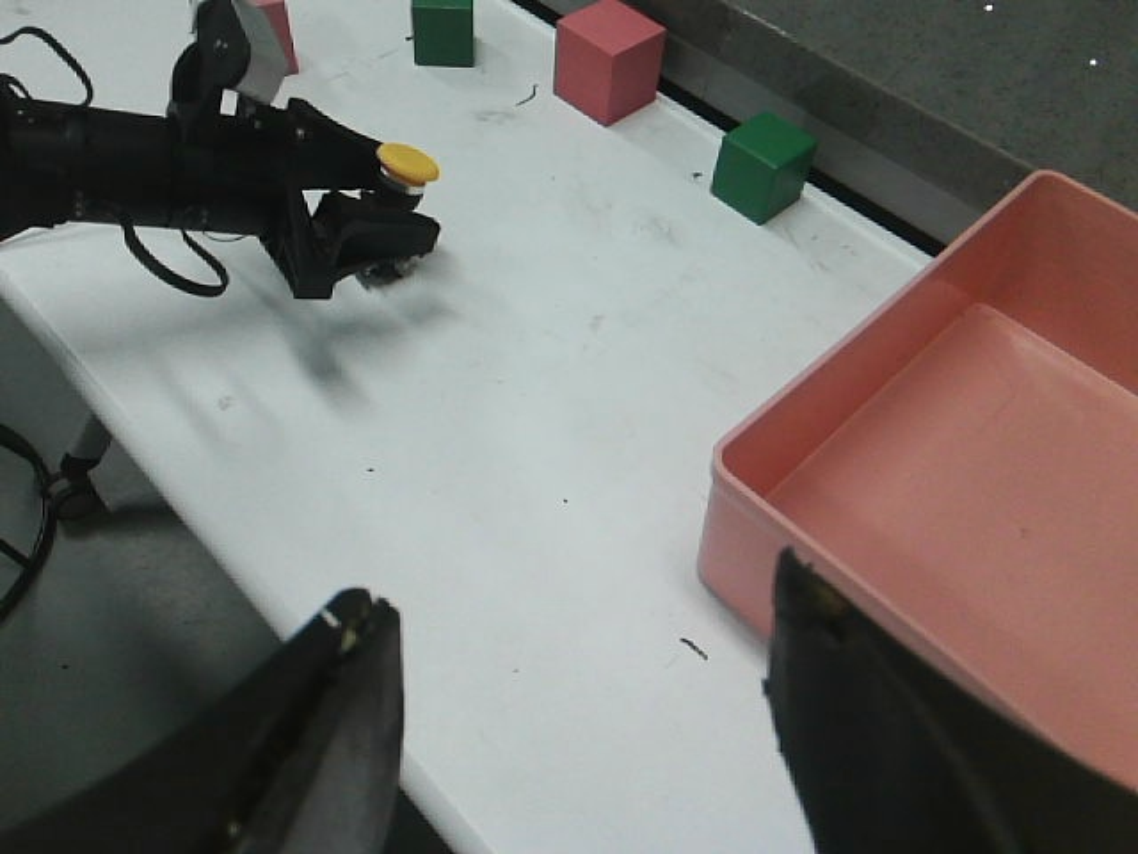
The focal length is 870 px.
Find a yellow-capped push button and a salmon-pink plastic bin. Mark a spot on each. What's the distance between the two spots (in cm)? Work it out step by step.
Yellow-capped push button: pixel (400, 161), depth ≈ 51.4 cm
Salmon-pink plastic bin: pixel (946, 463), depth ≈ 50.0 cm
Difference across the image ≈ 35.9 cm
Depth difference = 51.4 − 50.0 = 1.4 cm
Total distance = √(difference across the image² + depth difference²) = √(35.9² + 1.4²) = 35.9 cm
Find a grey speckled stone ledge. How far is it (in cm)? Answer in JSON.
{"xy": [934, 102], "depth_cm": 56.3}
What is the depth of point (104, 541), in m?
1.27
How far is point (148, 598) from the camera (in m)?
1.22
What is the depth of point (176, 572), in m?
1.25
